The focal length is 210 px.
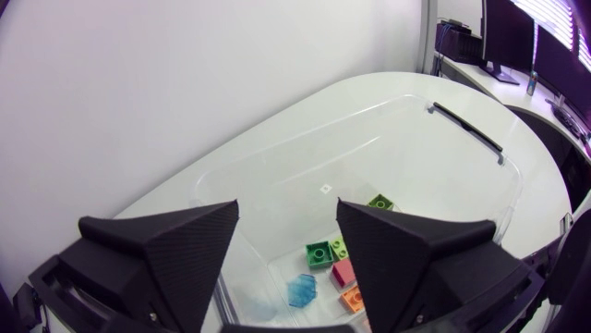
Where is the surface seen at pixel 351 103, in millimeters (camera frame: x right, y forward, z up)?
(185, 571, 137)

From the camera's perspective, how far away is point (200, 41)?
1.167 ft

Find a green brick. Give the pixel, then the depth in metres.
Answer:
[318,252], 0.253 metres

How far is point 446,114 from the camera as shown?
18.0 centimetres

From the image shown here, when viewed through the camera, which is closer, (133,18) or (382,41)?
(133,18)

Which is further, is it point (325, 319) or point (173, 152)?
point (173, 152)

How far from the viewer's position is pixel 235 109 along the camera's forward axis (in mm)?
494

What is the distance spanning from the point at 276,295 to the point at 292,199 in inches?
5.49

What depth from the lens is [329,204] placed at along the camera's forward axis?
10.30 inches

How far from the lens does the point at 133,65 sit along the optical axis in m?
0.283

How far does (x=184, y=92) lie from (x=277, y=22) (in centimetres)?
28.0

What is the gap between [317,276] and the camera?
244 mm

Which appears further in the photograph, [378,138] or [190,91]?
[190,91]

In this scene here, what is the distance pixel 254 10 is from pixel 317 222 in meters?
0.449

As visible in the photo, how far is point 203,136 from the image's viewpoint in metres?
0.463

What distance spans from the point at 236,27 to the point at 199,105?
0.193m

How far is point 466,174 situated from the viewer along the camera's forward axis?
177 millimetres

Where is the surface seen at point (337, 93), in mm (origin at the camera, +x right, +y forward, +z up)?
(158, 622, 177)
